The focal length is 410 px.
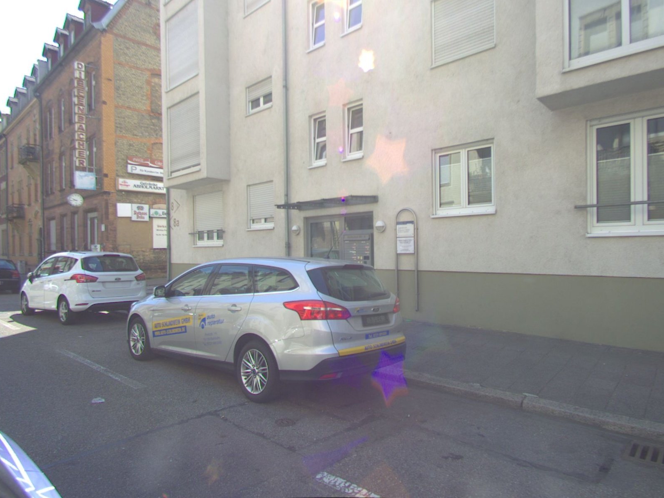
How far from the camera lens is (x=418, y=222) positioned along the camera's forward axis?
7978 mm

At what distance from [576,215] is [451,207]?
6.89 feet

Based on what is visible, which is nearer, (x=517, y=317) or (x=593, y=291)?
(x=593, y=291)

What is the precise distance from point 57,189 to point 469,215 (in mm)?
26704

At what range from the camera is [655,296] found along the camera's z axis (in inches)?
217

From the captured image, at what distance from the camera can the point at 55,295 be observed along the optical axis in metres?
9.34

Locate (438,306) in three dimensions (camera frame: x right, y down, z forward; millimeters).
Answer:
(1999, 1044, 7733)

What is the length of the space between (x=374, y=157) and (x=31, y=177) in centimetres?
2990

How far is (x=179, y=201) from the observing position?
14.8 meters

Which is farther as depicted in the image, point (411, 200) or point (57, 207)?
point (57, 207)

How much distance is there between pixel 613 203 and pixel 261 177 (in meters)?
8.29

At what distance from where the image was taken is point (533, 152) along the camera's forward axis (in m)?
6.53

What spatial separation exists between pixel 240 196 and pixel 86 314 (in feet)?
16.1

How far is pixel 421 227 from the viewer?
26.1 feet

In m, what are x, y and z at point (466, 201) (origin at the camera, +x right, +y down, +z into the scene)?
(2.43, -0.84, 7.42)

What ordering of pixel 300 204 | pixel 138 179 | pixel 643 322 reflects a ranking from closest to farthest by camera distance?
pixel 643 322, pixel 300 204, pixel 138 179

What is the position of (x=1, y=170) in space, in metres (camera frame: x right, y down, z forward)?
(-30.06, -6.93, 38.26)

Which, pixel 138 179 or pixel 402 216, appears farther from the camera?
pixel 138 179

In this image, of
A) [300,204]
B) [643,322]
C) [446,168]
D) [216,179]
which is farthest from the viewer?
[216,179]

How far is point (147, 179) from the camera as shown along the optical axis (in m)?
21.5

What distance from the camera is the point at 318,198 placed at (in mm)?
9907

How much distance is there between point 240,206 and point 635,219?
9480 mm

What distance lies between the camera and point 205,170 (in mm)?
12012
